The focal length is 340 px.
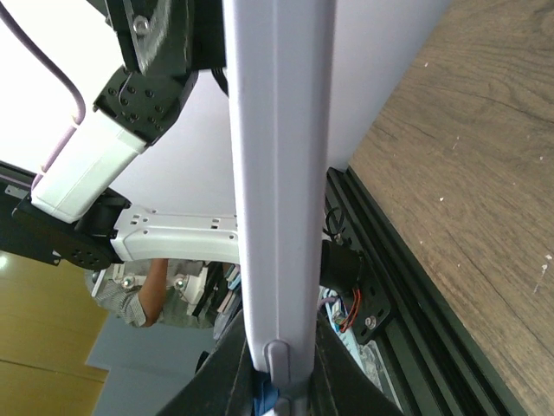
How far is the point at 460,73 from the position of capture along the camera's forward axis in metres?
0.44

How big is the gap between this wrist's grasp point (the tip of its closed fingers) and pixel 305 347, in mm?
31

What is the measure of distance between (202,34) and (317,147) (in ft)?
0.47

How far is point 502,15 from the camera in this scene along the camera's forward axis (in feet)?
1.35

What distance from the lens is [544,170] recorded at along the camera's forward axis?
290 millimetres

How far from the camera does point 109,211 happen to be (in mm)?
427

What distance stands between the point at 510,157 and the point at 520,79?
0.307ft

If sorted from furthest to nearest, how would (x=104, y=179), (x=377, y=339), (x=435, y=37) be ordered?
(x=435, y=37) → (x=377, y=339) → (x=104, y=179)

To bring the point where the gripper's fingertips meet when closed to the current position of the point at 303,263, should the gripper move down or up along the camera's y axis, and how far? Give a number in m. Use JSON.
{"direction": "up", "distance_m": 0.025}

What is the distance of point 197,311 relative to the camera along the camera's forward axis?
54.57 inches

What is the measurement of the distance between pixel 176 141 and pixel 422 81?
46.5cm

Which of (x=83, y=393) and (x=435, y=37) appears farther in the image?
(x=83, y=393)

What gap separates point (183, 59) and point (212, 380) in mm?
130

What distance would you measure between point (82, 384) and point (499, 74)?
3671 millimetres

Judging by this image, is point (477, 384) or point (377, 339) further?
point (377, 339)

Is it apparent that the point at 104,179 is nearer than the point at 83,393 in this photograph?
Yes

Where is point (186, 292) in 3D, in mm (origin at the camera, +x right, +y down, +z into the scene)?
(-362, 344, 1374)

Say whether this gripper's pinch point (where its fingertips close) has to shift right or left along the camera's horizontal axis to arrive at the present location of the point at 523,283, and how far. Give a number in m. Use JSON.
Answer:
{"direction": "right", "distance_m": 0.199}

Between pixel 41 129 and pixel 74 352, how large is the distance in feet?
10.06

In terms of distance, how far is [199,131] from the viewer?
2.211ft

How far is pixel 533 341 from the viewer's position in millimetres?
249

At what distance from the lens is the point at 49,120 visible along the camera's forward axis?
2.077 ft

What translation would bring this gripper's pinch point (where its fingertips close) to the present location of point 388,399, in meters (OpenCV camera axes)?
(0.016, -0.004, -0.042)

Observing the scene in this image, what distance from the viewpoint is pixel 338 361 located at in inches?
2.74

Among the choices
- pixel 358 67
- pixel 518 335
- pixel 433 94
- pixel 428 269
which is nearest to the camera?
pixel 518 335

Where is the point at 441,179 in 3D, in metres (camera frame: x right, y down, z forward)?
(0.199, -0.034, 0.403)

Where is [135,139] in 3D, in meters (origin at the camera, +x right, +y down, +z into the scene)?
(-0.124, -0.061, 0.299)
